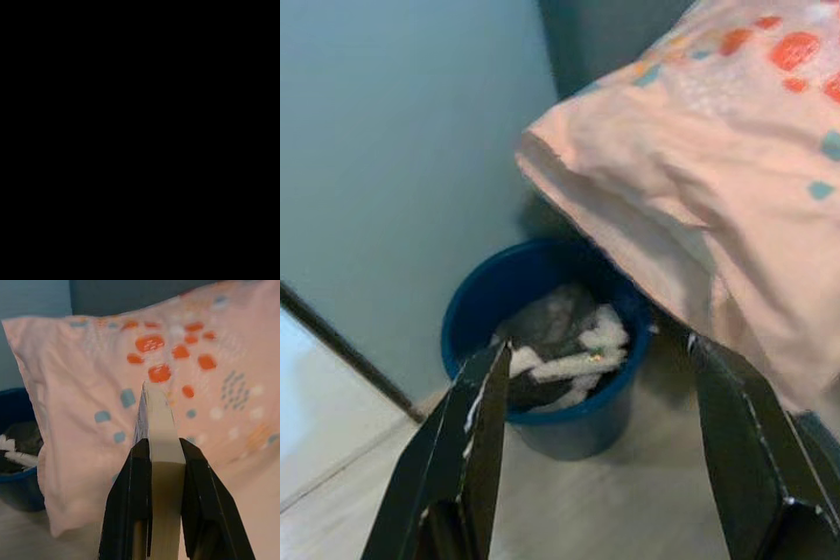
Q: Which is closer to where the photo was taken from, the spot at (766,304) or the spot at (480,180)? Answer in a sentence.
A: Of the spot at (766,304) and the spot at (480,180), the shallower in depth is the spot at (766,304).
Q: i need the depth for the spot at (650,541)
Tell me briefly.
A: The spot at (650,541) is at a depth of 0.740 metres.
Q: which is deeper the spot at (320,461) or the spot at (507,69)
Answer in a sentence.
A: Of the spot at (320,461) and the spot at (507,69), the more remote from the camera is the spot at (320,461).
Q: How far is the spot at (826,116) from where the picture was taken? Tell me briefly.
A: The camera depth at the spot at (826,116) is 0.378 metres.
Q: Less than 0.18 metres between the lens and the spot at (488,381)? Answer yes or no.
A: yes
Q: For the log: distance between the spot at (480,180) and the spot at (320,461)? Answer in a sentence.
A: Between the spot at (480,180) and the spot at (320,461), the distance is 0.644 metres.
